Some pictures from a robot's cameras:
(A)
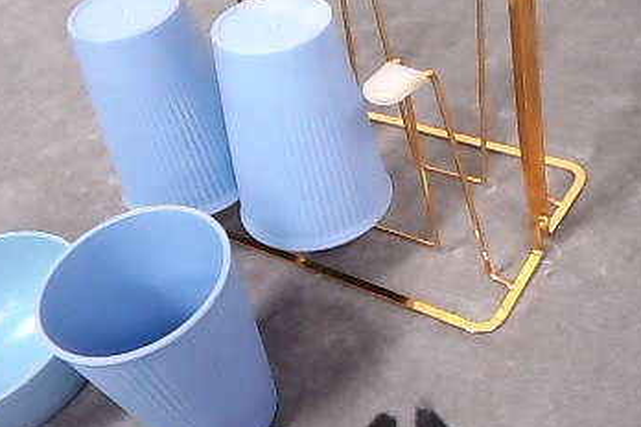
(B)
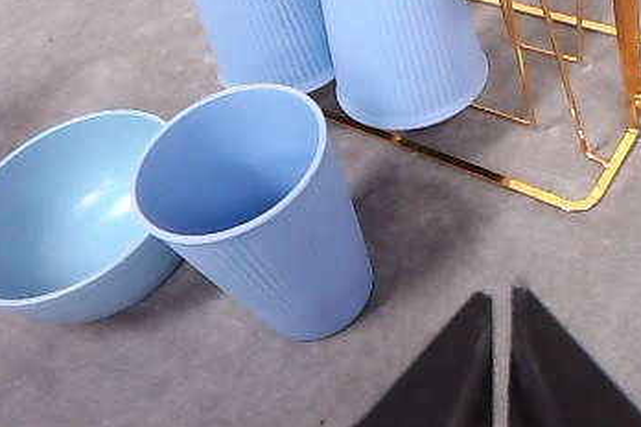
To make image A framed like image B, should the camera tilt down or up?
down

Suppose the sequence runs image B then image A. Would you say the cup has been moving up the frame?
no

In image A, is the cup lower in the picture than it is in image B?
yes

